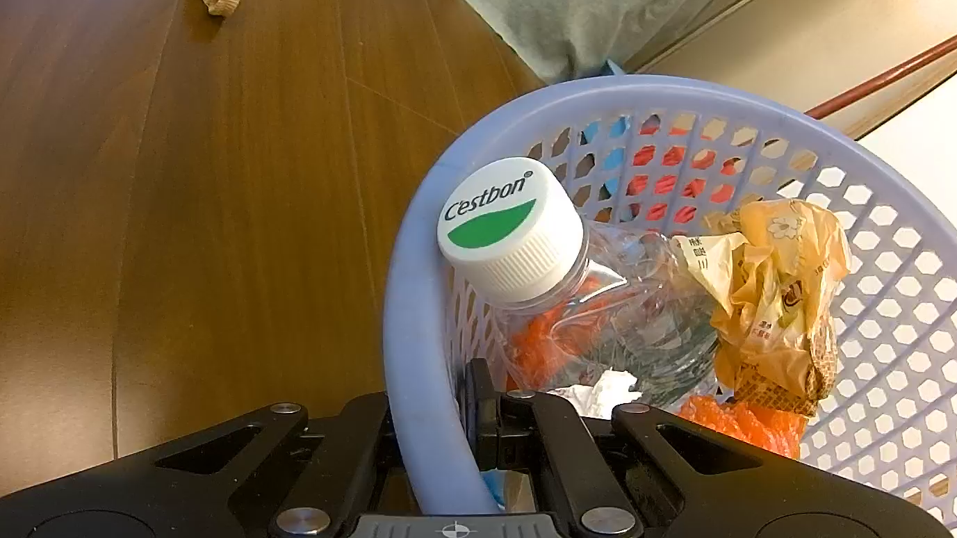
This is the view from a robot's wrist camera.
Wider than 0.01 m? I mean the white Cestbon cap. Yes
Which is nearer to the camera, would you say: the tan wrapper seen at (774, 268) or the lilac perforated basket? The tan wrapper, by the look of it.
